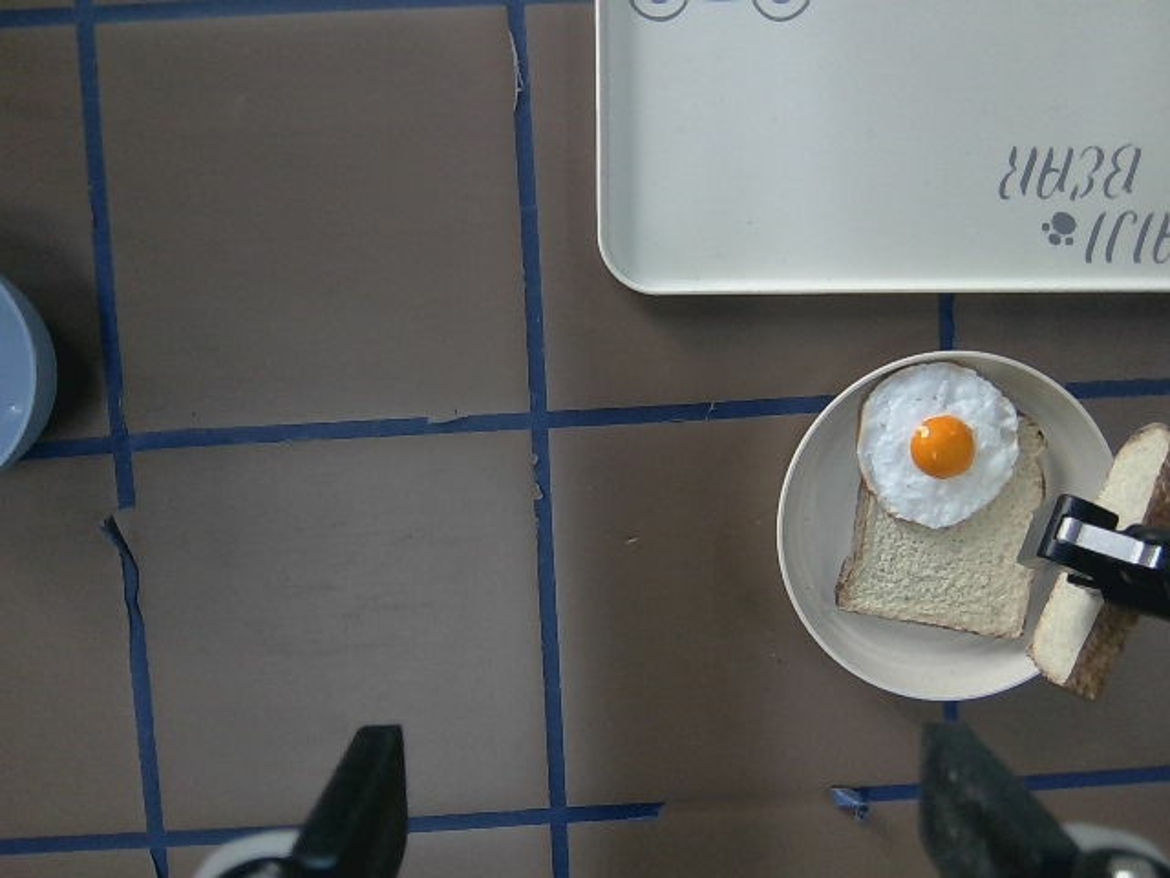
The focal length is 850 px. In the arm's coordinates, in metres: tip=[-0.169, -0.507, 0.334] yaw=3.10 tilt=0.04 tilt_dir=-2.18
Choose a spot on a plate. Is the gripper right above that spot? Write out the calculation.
Plate: pixel (907, 659)
Where the gripper would land: (598, 500)
Error right in the image ≈ 0.182 m
Error up in the image ≈ -0.095 m
Image right, in the arm's axes = (cos(yaw), sin(yaw)) = (cos(3.10), sin(3.10)) = (-0.999, 0.042)
Image up, in the arm's axes = (-sin(yaw), cos(yaw)) = (-0.042, -0.999)
Move = error right × image right + error up × image up = 0.182 × (-0.999, 0.042) + (-0.095) × (-0.042, -0.999) = (-0.178, 0.103) m
New position = tip + move = (-0.169, -0.507) + (-0.178, 0.103) = (-0.347, -0.404) m
Length of the move = √((-0.178)² + 0.103²) = 0.206 m
Lined up (within 0.02 m)? 0.206 ≥ 0.02, so no
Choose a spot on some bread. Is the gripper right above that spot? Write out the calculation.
Bread: pixel (1083, 631)
Where the gripper would land: (598, 500)
Error right in the image ≈ 0.202 m
Error up in the image ≈ -0.038 m
Image right, in the arm's axes = (cos(yaw), sin(yaw)) = (cos(3.10), sin(3.10)) = (-0.999, 0.042)
Image up, in the arm's axes = (-sin(yaw), cos(yaw)) = (-0.042, -0.999)
Move = error right × image right + error up × image up = 0.202 × (-0.999, 0.042) + (-0.038) × (-0.042, -0.999) = (-0.200, 0.046) m
New position = tip + move = (-0.169, -0.507) + (-0.200, 0.046) = (-0.369, -0.461) m
Length of the move = √((-0.200)² + 0.046²) = 0.205 m
Lined up (within 0.02 m)? 0.205 ≥ 0.02, so no
